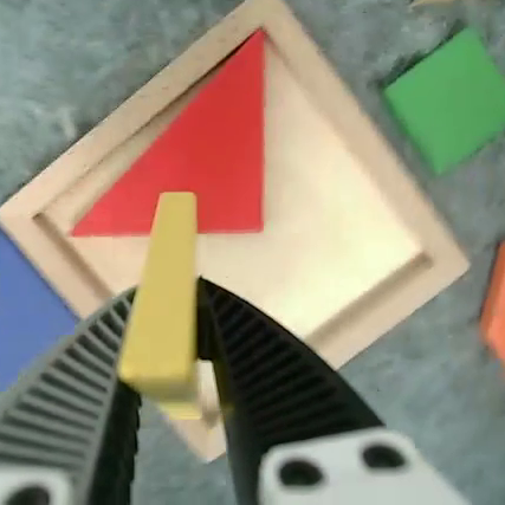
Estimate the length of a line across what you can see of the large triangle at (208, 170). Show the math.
True span ≈ 4.5 cm
Opposite edges: (164, 130), (262, 219)
Span in the image = √((262 - 164)² + (219 - 130)²) = 132 px
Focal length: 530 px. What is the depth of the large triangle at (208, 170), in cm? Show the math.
Distance = focal length × true span / span in the image = 530 × 4.5 / 132 = 18.1 cm
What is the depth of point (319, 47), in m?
0.18
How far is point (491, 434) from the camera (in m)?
0.21
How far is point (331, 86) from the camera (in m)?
0.18
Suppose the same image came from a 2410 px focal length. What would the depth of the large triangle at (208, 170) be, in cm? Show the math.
Distance = focal length × true span / span in the image = 2410 × 4.5 / 132 = 82.2 cm
